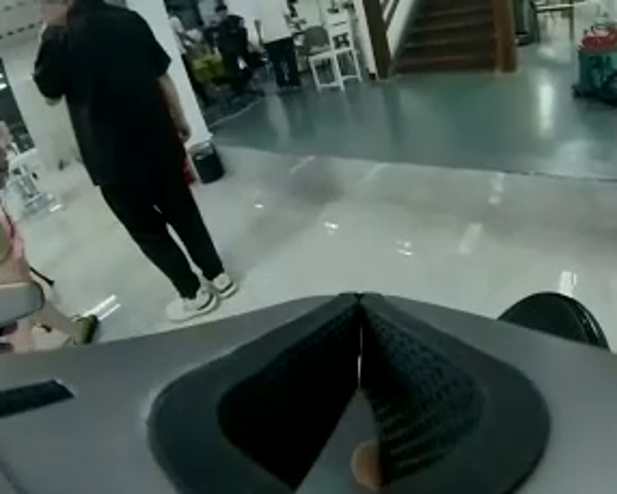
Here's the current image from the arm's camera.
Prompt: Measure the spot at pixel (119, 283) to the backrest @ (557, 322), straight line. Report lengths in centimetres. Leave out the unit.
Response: 231.1

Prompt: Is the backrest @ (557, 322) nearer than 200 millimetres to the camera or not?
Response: no

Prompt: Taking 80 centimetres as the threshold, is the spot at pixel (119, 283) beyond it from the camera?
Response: yes

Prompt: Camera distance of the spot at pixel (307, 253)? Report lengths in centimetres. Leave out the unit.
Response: 178.4

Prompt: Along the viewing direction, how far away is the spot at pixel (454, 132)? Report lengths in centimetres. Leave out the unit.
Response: 169.7

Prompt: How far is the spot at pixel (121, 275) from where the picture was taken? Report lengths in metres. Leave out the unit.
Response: 2.163

